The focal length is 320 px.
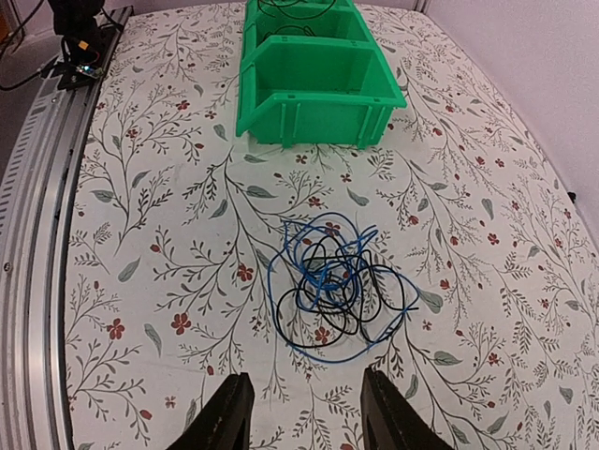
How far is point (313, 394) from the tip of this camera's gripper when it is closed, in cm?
17.0

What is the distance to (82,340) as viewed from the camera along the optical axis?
0.230 metres

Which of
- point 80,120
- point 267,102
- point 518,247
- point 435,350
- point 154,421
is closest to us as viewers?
point 154,421

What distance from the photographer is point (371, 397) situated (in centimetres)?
8.6

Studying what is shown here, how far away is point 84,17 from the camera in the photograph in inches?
13.63

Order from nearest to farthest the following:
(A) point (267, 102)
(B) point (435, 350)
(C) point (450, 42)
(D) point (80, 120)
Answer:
(B) point (435, 350)
(A) point (267, 102)
(D) point (80, 120)
(C) point (450, 42)

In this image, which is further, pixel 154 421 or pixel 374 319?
pixel 374 319

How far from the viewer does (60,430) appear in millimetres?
185

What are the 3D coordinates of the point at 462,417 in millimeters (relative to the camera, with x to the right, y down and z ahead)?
(151, 182, 234)

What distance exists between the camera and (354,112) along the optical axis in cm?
32.1

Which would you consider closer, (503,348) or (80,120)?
(503,348)

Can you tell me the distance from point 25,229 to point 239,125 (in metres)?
0.276

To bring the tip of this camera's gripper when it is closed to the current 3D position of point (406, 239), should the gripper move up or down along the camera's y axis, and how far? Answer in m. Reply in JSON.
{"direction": "up", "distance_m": 0.035}

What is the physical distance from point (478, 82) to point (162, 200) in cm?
58.5

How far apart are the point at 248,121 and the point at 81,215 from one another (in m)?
0.208

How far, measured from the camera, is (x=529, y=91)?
0.466m

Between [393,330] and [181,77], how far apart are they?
42.8cm

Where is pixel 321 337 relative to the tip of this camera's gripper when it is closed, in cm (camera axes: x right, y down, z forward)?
(1.6, 4.6, 17.0)

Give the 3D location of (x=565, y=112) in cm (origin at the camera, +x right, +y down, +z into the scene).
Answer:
(45.9, -19.0, 39.8)

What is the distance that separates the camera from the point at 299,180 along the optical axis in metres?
0.341

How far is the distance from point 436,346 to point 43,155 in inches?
20.19

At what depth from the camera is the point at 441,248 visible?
32.0 cm

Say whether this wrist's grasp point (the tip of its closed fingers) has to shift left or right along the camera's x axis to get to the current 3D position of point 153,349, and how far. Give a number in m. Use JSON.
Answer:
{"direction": "left", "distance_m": 0.127}

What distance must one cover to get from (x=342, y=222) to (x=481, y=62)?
0.554m

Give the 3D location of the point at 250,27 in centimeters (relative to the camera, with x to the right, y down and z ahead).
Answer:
(-7.7, -29.7, 42.1)

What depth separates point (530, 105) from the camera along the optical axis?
18.62 inches

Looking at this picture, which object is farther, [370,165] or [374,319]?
[370,165]
